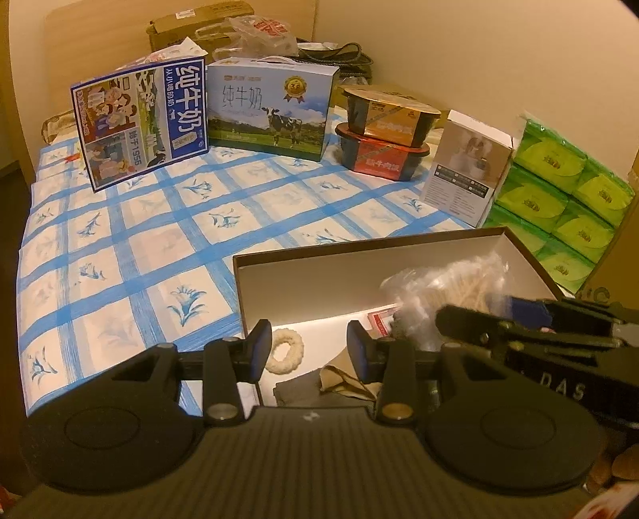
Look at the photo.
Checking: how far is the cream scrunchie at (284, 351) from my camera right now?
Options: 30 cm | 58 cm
30 cm
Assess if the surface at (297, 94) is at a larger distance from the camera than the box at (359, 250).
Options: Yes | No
Yes
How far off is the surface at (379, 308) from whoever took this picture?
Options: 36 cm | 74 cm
36 cm
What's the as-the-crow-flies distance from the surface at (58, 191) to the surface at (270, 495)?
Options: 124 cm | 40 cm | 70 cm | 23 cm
70 cm
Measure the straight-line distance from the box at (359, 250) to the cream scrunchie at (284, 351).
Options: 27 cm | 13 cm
13 cm
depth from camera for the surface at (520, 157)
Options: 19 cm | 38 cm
38 cm
